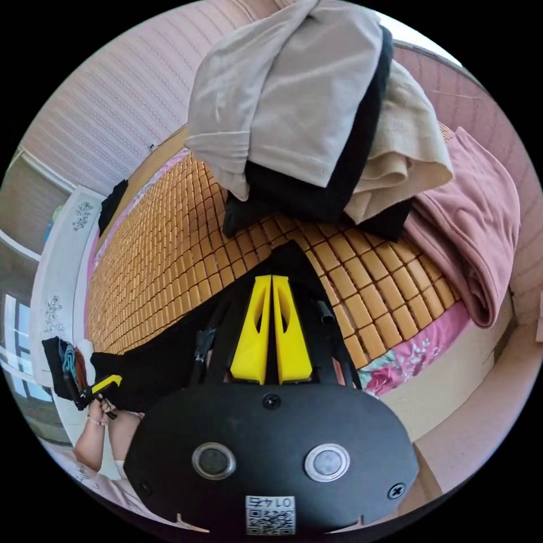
> How far from the bamboo mat @ (170, 266) is the point at (148, 323) (cm)? Reply in plain English.
Looks like 17.9 centimetres.
> Camera-wise, the bamboo mat @ (170, 266) or the point at (388, 221), which is closer? Reply in plain English.
Pretty sure it's the point at (388, 221).
> Has the point at (164, 306) got more than 50 centimetres of space between it and the camera? True or false?
False
> whats closer to the camera the point at (364, 290) or the point at (148, 323)
Reply in plain English.
Pretty sure it's the point at (364, 290).
> Tell me the distance between the camera and the point at (338, 171). I need it in cm. Reply in plain English.
Roughly 14.2 centimetres from the viewpoint.
> Is the separation between the point at (365, 384) and the camera under 9 centimetres? True or false?
False
> is the camera less than 7 centimetres away from the point at (337, 195)
True or false?
False
